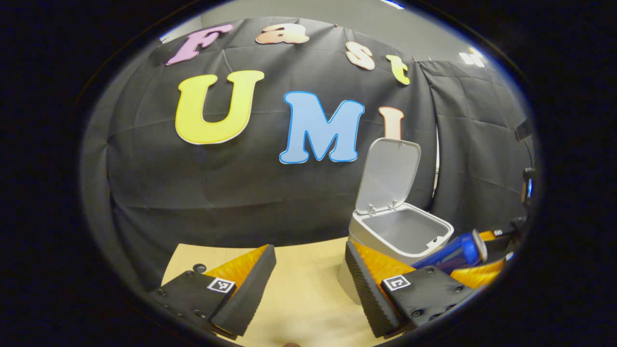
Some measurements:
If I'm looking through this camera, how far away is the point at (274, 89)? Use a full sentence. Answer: Seen from the camera, the point at (274, 89) lies at a depth of 49 cm.
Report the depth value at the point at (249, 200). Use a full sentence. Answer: Relative to the camera, the point at (249, 200) sits at a depth of 56 cm.
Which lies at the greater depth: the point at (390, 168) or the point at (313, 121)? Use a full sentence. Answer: For the point at (390, 168) versus the point at (313, 121), the deeper object is the point at (313, 121).
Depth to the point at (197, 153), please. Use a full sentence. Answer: The camera sees the point at (197, 153) at a depth of 45 cm.
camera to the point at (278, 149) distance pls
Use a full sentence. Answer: The point at (278, 149) is at a depth of 56 cm.
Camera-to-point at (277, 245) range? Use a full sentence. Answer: From where the picture was taken, the point at (277, 245) is about 64 cm away.
